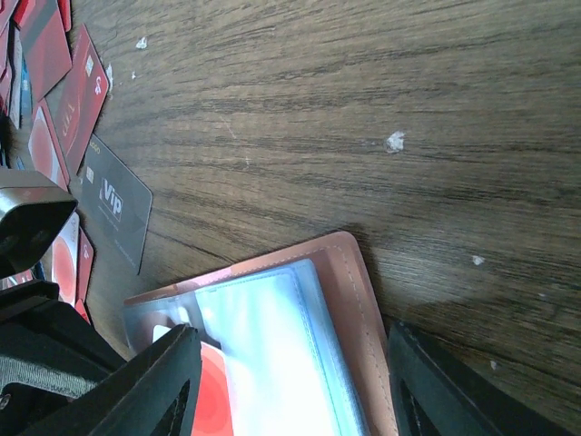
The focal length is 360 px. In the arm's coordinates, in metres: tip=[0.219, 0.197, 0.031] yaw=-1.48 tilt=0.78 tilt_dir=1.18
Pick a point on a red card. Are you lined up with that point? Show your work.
Red card: pixel (85, 90)
Where the gripper would land if it went straight down: (323, 330)
Error right in the picture ≈ -0.186 m
Error up in the picture ≈ 0.101 m
Picture right, in the arm's axes = (cos(yaw), sin(yaw)) = (cos(-1.48), sin(-1.48)) = (0.091, -0.996)
Picture up, in the arm's axes = (-sin(yaw), cos(yaw)) = (0.996, 0.091)
Move = error right · picture right + error up · picture up = -0.186 · (0.091, -0.996) + 0.101 · (0.996, 0.091) = (0.084, 0.194) m
New position = tip + move = (0.219, 0.197) + (0.084, 0.194) = (0.303, 0.391) m
Length of the move = √(0.084² + 0.194²) = 0.211 m
Lined up (within 0.02 m)? 0.211 ≥ 0.02, so no
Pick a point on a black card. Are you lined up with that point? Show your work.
Black card: pixel (115, 199)
Where the gripper would land if it went straight down: (323, 330)
Error right in the picture ≈ -0.154 m
Error up in the picture ≈ 0.034 m
Picture right, in the arm's axes = (cos(yaw), sin(yaw)) = (cos(-1.48), sin(-1.48)) = (0.091, -0.996)
Picture up, in the arm's axes = (-sin(yaw), cos(yaw)) = (0.996, 0.091)
Move = error right · picture right + error up · picture up = -0.154 · (0.091, -0.996) + 0.034 · (0.996, 0.091) = (0.020, 0.156) m
New position = tip + move = (0.219, 0.197) + (0.020, 0.156) = (0.239, 0.353) m
Length of the move = √(0.020² + 0.156²) = 0.157 m
Lined up (within 0.02 m)? 0.157 ≥ 0.02, so no
